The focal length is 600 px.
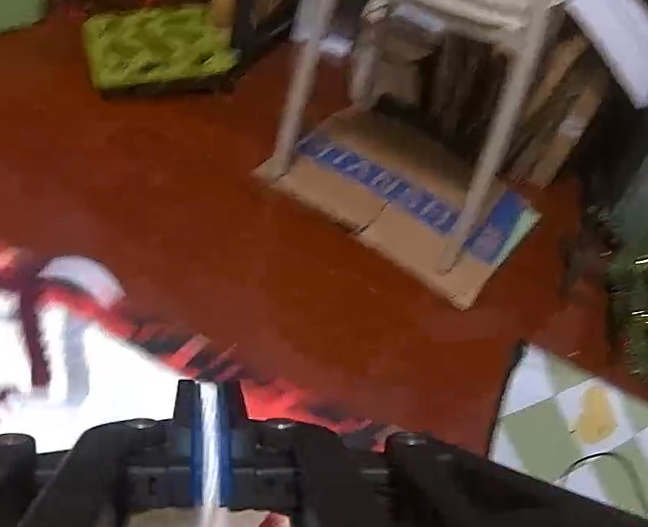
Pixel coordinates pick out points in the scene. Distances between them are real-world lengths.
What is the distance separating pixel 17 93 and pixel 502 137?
37.21 inches

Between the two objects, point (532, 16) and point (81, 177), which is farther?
point (81, 177)

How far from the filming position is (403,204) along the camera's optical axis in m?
1.105

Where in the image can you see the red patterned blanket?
(228, 356)

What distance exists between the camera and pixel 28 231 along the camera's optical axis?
0.861 metres

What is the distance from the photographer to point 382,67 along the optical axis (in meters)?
1.277

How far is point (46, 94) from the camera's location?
3.641ft

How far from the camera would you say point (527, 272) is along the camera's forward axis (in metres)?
1.082

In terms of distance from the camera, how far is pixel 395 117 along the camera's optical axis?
1305 mm

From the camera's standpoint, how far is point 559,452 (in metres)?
0.802

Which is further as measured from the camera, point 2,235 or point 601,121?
point 601,121

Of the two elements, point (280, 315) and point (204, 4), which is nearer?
point (280, 315)

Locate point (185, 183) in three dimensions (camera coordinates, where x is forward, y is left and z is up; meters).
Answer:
(1.024, 0.241, 0.140)

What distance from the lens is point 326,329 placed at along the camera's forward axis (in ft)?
2.891

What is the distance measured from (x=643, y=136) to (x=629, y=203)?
0.141 meters

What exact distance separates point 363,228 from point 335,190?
9.9 centimetres

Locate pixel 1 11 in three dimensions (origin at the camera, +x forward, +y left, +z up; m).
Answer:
(1.225, 0.771, 0.629)

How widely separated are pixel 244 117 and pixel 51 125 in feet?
1.286
